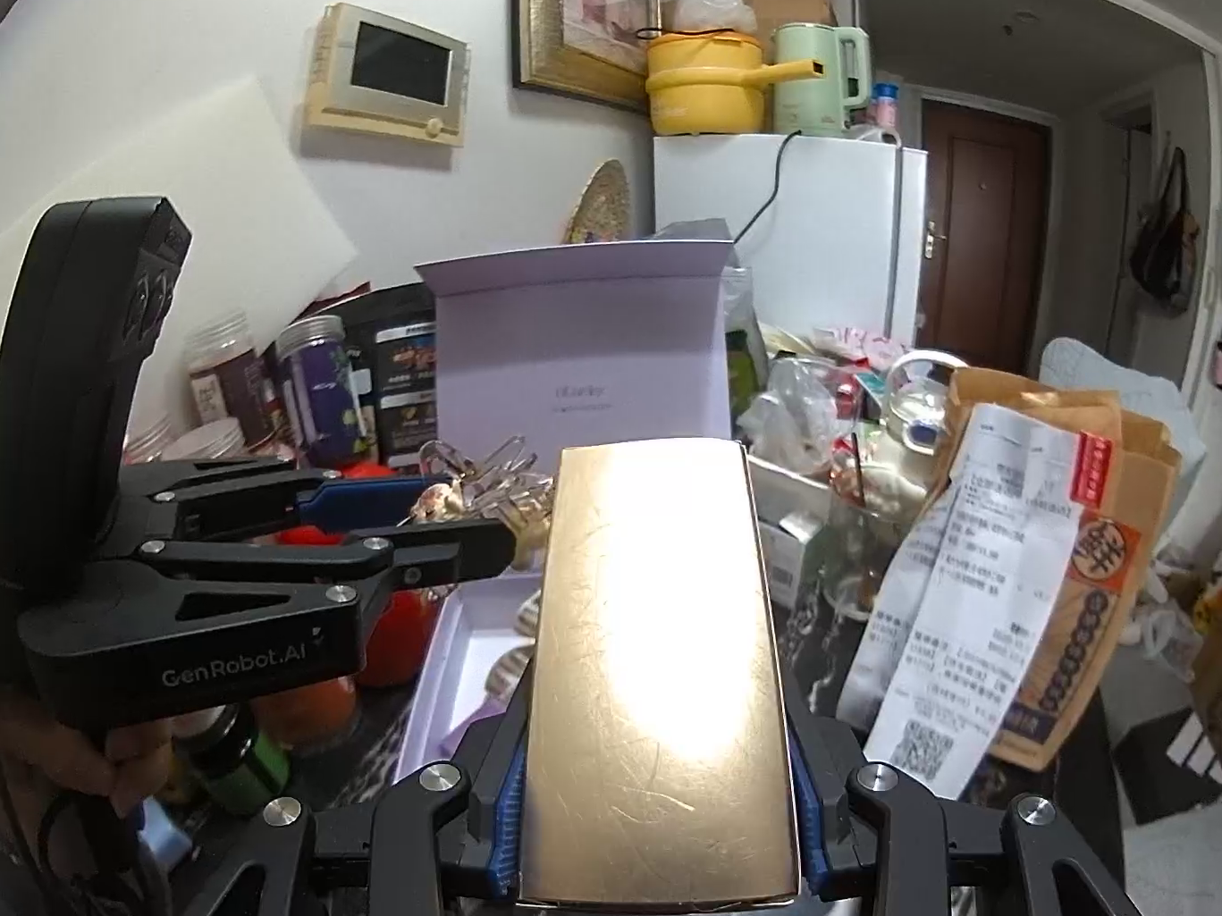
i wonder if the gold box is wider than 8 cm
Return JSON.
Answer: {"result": false}
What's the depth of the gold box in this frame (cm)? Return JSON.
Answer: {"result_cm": 8.8}
